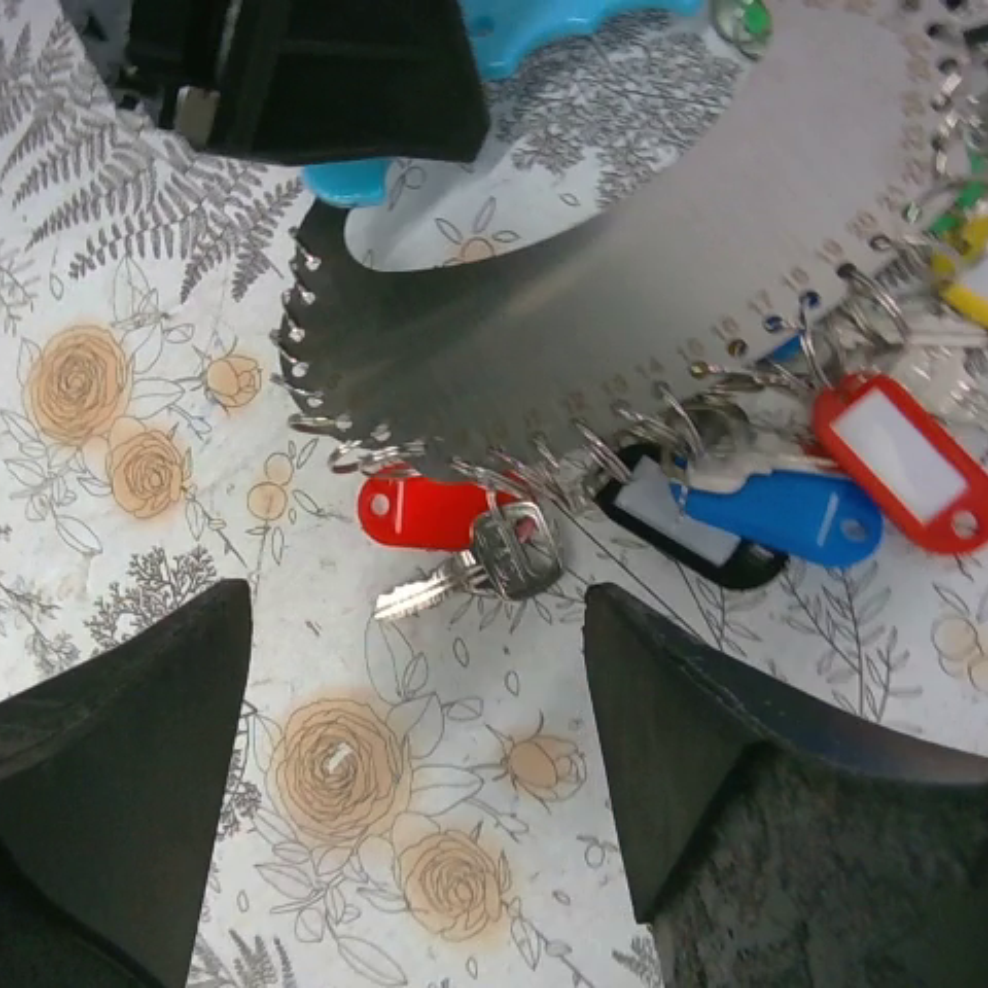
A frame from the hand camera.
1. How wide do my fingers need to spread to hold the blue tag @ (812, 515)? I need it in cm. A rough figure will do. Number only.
2
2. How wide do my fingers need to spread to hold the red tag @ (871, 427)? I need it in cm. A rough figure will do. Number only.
2
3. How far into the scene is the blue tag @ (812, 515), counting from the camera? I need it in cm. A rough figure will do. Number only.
18
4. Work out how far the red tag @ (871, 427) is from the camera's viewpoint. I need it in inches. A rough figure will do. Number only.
7
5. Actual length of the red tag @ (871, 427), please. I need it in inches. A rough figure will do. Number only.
2
